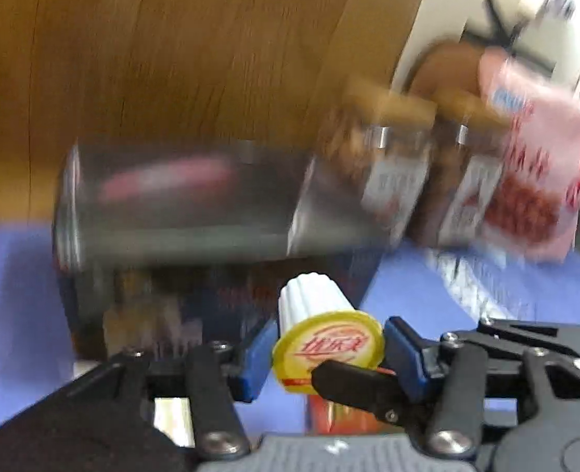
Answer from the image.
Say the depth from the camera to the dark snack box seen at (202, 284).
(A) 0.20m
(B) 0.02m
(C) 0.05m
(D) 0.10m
A

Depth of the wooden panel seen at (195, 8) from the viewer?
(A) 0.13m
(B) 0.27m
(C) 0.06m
B

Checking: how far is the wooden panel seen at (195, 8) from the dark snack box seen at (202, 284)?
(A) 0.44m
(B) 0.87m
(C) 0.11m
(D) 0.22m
D

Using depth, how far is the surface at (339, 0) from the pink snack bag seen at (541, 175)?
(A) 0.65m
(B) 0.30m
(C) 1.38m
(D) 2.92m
B

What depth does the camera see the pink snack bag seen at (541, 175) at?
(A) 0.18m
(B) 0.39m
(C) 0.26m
B

